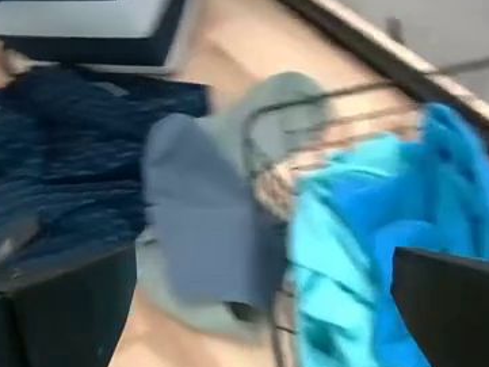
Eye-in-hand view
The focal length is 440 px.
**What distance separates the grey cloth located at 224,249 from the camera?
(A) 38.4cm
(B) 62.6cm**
(A)

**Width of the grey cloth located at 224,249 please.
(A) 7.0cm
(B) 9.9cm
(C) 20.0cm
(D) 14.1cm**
(B)

